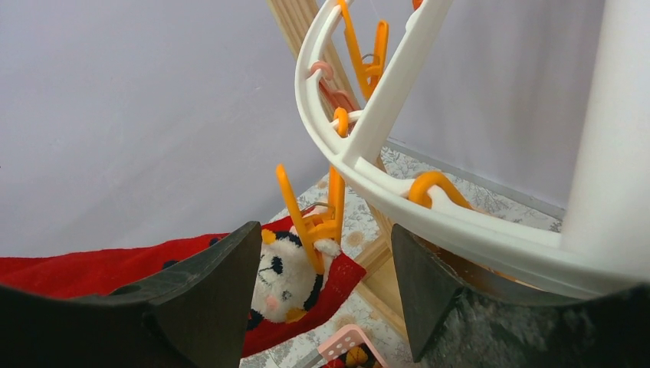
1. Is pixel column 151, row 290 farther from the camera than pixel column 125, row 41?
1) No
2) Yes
1) No
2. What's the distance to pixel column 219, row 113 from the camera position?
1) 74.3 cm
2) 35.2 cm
1) 74.3 cm
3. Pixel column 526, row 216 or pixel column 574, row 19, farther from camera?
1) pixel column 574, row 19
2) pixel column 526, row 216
2) pixel column 526, row 216
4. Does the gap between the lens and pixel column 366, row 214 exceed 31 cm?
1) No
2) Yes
2) Yes
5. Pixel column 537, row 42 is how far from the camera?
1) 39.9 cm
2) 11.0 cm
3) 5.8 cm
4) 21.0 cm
1) 39.9 cm
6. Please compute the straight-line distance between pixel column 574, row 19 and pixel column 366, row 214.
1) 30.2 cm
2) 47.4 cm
2) 47.4 cm
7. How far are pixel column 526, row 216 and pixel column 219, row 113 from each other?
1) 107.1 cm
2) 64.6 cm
2) 64.6 cm
